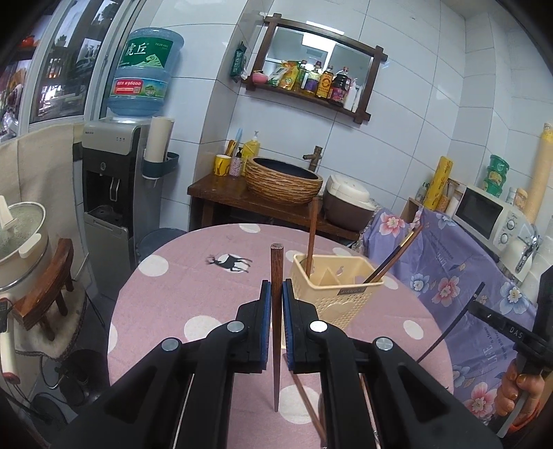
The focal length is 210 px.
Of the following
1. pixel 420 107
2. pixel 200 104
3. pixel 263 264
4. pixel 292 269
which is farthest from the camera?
pixel 420 107

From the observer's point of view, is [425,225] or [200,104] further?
[425,225]

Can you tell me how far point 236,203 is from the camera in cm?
87.1

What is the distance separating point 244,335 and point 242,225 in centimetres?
60.6

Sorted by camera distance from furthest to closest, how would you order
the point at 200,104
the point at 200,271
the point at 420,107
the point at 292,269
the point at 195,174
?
the point at 420,107, the point at 195,174, the point at 200,104, the point at 200,271, the point at 292,269

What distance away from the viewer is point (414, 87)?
3.038 feet

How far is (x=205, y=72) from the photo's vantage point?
0.672m

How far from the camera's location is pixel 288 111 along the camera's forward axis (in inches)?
43.09

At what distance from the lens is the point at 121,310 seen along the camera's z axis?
0.271 m

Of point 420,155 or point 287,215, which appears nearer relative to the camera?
point 287,215

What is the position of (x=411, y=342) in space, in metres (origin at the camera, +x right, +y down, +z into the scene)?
(0.318, 0.264, 0.380)

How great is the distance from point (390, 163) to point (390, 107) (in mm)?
375

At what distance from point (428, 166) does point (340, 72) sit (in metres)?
0.875

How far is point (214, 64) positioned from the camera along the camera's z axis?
657 millimetres

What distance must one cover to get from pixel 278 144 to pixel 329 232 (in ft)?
2.072

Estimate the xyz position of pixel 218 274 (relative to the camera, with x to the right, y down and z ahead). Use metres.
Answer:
(-0.126, 0.092, 0.439)

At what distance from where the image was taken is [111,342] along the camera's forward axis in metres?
0.215

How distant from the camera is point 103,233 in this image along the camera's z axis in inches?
27.86

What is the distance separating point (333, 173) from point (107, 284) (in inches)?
58.43

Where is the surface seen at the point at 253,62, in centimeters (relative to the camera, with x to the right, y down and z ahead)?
(-13.7, -99.3, 94.3)

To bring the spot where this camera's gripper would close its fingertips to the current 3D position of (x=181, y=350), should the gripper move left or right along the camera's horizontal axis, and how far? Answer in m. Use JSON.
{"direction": "left", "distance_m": 0.033}

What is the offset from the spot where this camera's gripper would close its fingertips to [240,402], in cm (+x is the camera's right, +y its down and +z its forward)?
(-5.0, 19.7, 8.6)

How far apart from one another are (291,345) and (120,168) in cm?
82.8

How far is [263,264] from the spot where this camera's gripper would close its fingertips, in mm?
393

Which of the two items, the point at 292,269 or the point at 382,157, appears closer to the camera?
the point at 292,269

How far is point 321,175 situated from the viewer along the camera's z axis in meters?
1.258

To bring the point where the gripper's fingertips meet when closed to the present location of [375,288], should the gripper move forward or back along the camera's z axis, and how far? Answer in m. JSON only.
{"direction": "forward", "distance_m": 0.168}
